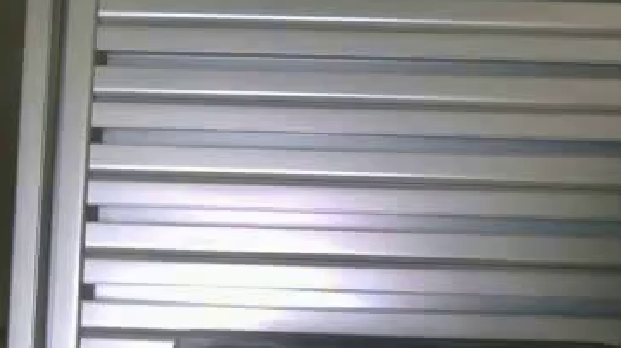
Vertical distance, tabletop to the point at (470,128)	0 mm
